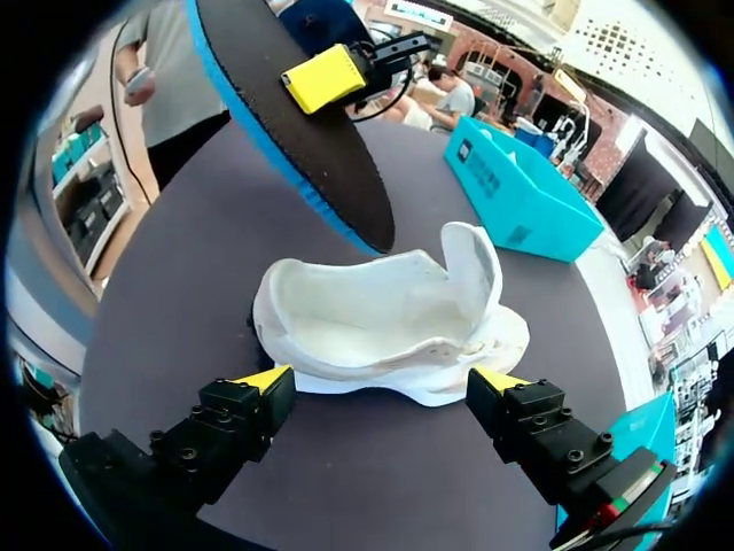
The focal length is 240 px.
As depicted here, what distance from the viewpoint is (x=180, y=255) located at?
0.243 m

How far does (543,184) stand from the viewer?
1.854 ft

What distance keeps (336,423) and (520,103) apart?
24.267 ft

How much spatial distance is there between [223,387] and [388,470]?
0.623ft

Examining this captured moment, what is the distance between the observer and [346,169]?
96mm

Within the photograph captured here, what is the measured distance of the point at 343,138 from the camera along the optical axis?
0.104 meters

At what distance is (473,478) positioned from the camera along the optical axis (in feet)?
0.602

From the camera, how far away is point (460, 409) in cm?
23.0

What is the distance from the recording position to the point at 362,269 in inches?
7.44

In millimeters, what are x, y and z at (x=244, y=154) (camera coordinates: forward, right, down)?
(405, -297, -275)

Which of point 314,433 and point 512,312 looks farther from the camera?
point 512,312

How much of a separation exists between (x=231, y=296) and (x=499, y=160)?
19.28 inches

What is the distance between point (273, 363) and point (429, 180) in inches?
18.15

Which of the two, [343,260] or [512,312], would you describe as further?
[343,260]

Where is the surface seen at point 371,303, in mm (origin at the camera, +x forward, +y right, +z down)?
(201, -10, 18)

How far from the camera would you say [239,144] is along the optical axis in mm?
428

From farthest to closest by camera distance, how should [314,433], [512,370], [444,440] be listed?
[512,370] → [444,440] → [314,433]

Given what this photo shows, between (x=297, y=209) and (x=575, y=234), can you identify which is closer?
(x=297, y=209)

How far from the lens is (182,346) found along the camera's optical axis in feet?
0.614

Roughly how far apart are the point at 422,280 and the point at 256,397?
0.482 feet

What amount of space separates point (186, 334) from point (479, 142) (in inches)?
24.10

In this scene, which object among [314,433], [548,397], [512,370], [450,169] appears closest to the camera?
[548,397]

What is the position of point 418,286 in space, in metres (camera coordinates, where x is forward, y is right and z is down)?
(0.191, 0.028, 0.003)
